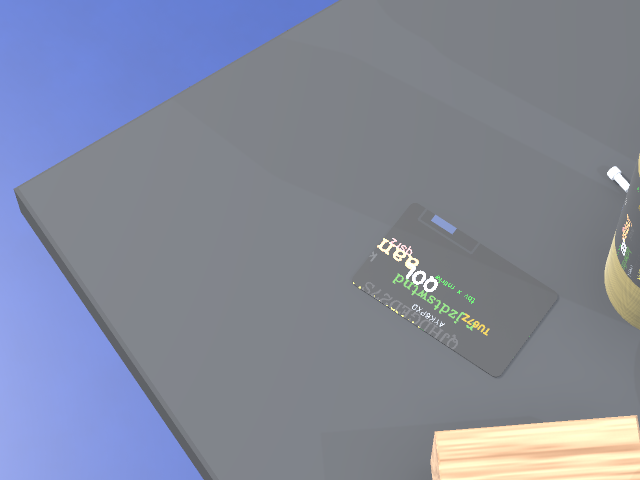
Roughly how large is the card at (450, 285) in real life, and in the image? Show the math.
Physical size ≈ 8.6 cm
Edge pixels: (382, 240), (528, 337)
Size in pixels = sqrt((528 - 382)^2 + (337 - 240)^2) = 175 px
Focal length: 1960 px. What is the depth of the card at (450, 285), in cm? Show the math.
Distance from the camera = focal length * physical size / size in pixels = 1960 * 8.6 / 175 = 96.3 cm
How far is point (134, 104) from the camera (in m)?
1.784
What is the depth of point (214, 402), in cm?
92.1
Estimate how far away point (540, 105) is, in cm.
98.9
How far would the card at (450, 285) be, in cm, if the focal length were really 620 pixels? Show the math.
Distance from the camera = focal length * physical size / size in pixels = 620 * 8.6 / 175 = 30.5 cm
